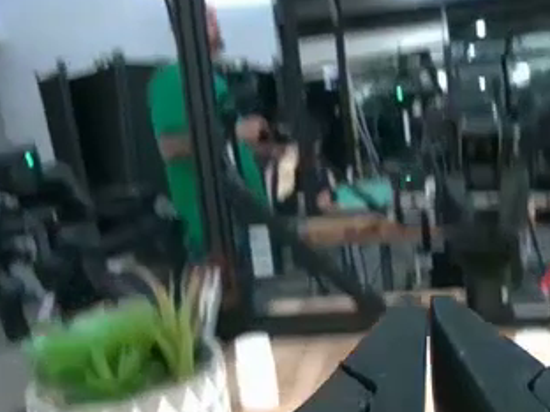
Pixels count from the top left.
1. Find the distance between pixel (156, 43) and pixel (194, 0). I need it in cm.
Approximately 409.6 centimeters.
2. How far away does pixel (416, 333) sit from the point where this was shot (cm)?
8.3 centimeters or so.
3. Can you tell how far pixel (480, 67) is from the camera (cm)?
It's roughly 439.7 centimeters from the lens.
